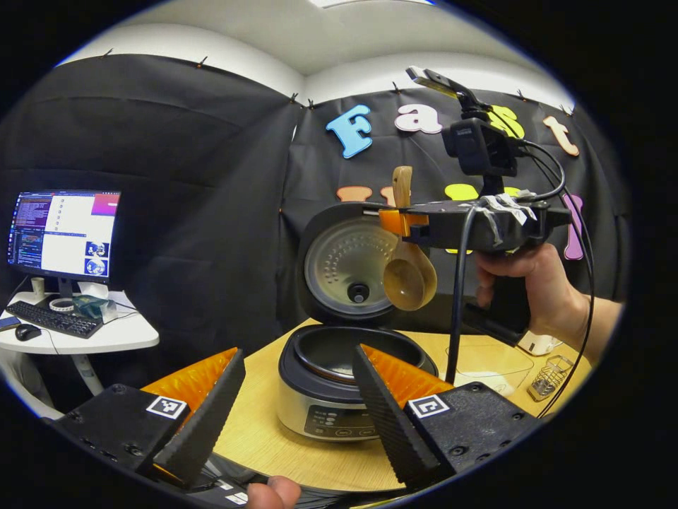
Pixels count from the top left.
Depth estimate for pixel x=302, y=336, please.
29.8 centimetres
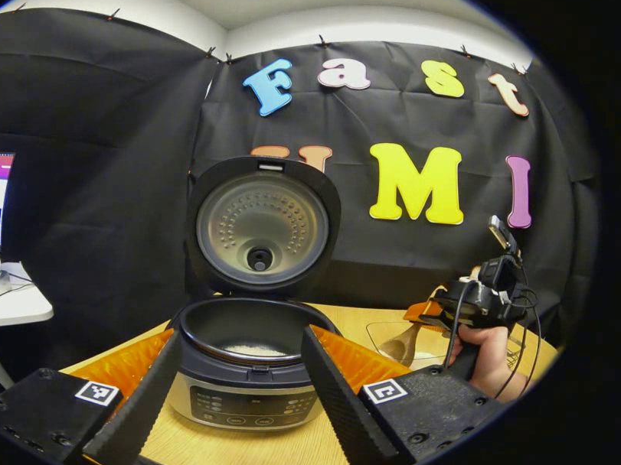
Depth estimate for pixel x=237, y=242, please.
34.2 centimetres
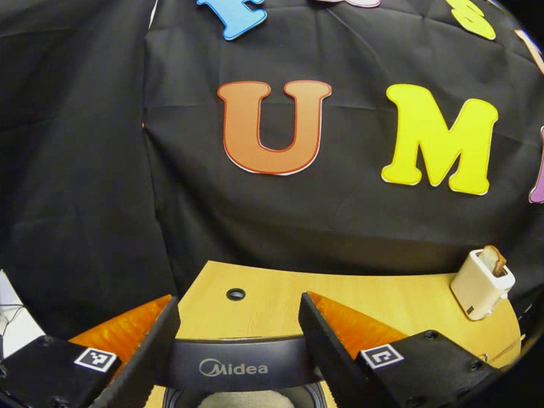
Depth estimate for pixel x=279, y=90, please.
56.2 centimetres
